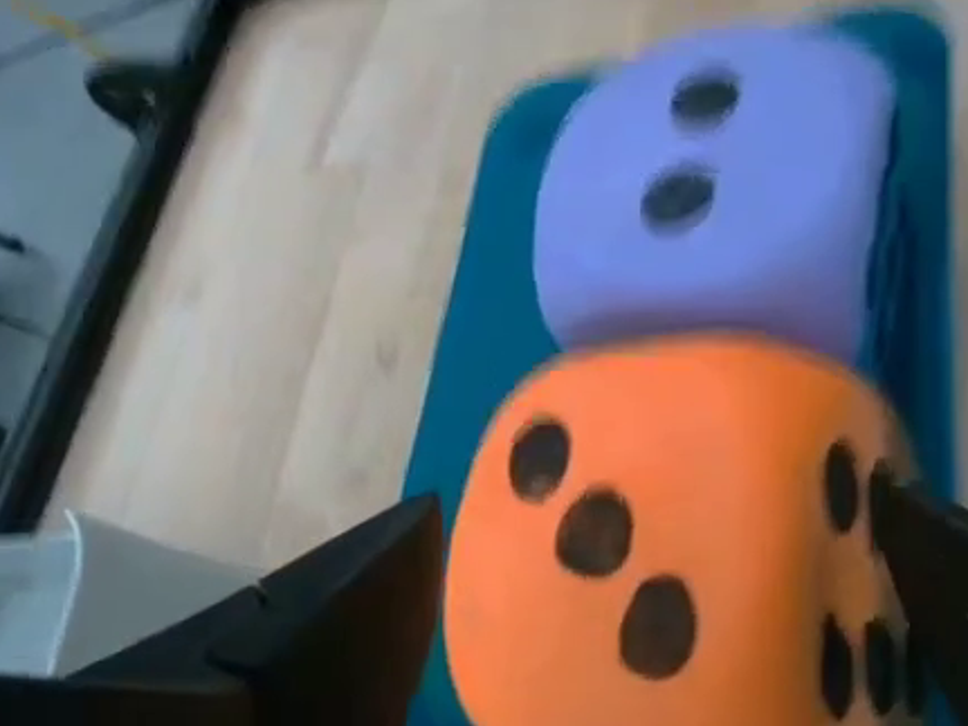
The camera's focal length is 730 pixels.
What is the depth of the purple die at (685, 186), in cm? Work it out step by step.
Physical span ≈ 7.7 cm
Endpoints: (542, 180), (876, 196)
Span in the image = sqrt((876 - 542)^2 + (196 - 180)^2) = 334 px
Distance from the camera = focal length * physical span / span in the image = 730 * 7.7 / 334 = 16.8 cm
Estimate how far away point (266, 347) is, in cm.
33.0
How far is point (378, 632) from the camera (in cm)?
8.1
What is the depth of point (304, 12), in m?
0.435
